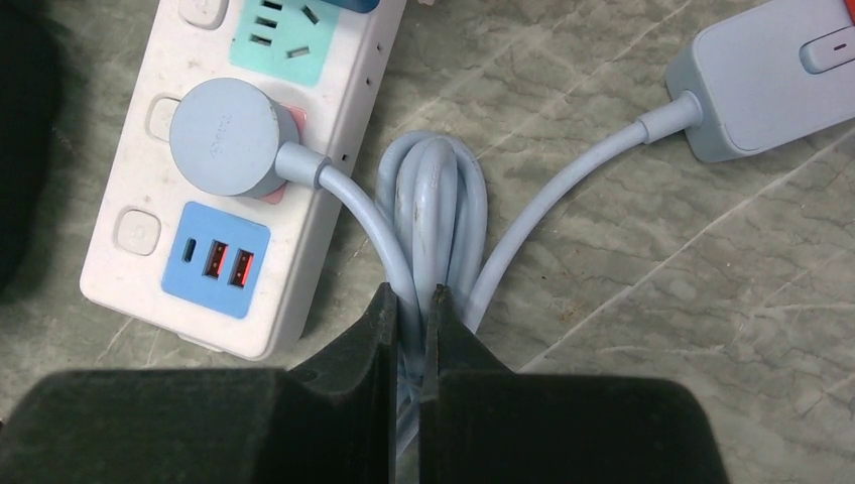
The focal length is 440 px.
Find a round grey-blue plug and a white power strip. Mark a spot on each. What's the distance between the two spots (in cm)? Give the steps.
Round grey-blue plug: pixel (233, 125), depth ≈ 13.3 cm
White power strip: pixel (149, 194), depth ≈ 15.5 cm
Difference in the image plane ≈ 4.4 cm
Depth difference = 15.5 − 13.3 = 2.2 cm
Distance = √(difference in the image plane² + depth difference²) = √(4.4² + 2.2²) = 4.9 cm
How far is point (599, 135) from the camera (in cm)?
16.9
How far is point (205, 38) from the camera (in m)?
0.152
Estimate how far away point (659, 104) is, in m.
0.166
